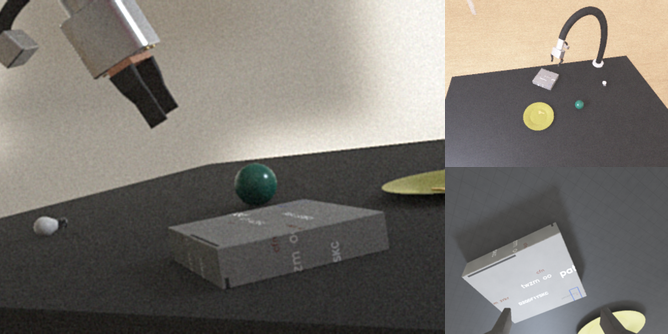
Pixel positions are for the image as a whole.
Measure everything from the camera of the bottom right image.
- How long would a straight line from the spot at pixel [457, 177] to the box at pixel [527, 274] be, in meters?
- About 0.14 meters apart.
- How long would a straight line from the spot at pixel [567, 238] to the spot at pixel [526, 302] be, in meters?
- About 0.13 meters apart.
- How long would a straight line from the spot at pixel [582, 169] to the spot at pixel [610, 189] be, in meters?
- About 0.05 meters apart.
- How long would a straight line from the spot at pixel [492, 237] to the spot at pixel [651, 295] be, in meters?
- About 0.37 meters apart.
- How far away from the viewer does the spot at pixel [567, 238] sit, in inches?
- Roughly 9 inches.
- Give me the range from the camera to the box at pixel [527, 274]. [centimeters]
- Estimated at 22 centimeters.
